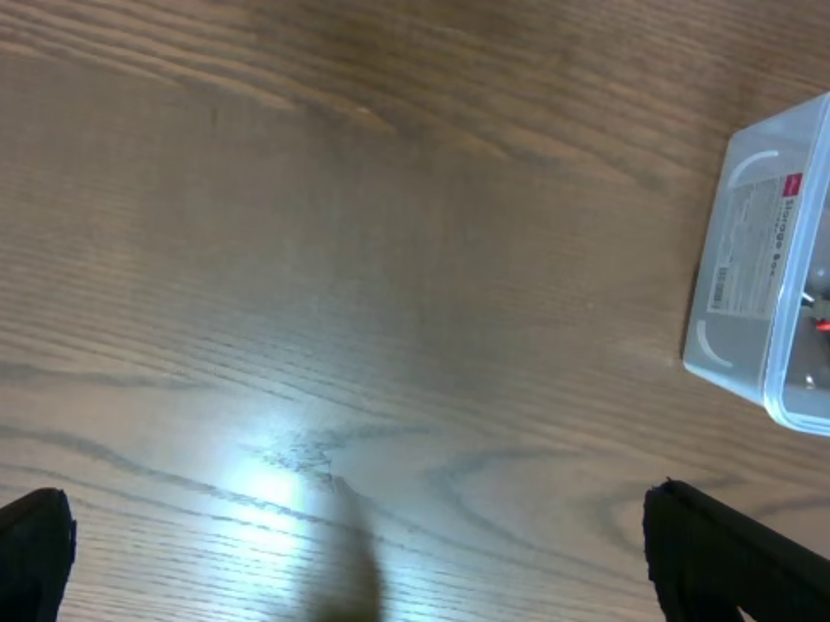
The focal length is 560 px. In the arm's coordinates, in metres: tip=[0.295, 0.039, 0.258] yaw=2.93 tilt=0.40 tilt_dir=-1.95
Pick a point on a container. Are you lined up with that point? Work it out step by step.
Container: at (820, 163)
Going straight down, the gripper lands at: (345, 343)
Offset right in the image ≈ 0.236 m
Offset up in the image ≈ 0.103 m
Image right, in the arm's axes = (cos(yaw), sin(yaw)) = (cos(2.93), sin(2.93)) = (-0.978, 0.210)
Image up, in the arm's axes = (-sin(yaw), cos(yaw)) = (-0.210, -0.978)
Move = offset right · image right + offset up · image up = 0.236 · (-0.978, 0.210) + 0.103 · (-0.210, -0.978) = (-0.252, -0.051) m
New position = tip + move = (0.295, 0.039) + (-0.252, -0.051) = (0.043, -0.012) m
Distance to move = √((-0.252)² + (-0.051)²) = 0.257 m
Lined up (within 0.02 m)? 0.257 ≥ 0.02, so no
